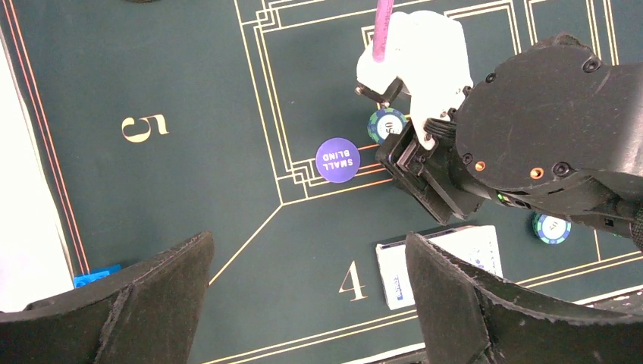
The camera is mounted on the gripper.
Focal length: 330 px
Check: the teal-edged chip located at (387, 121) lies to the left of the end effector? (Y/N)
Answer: N
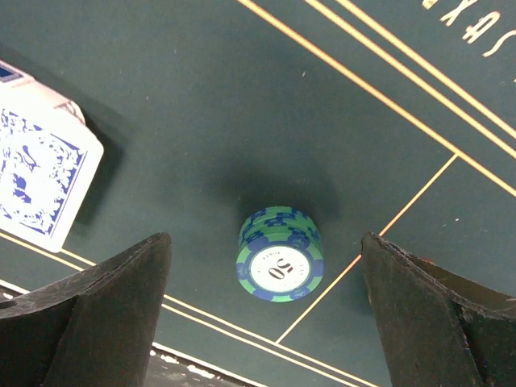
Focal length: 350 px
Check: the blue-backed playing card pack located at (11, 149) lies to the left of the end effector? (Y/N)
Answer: Y
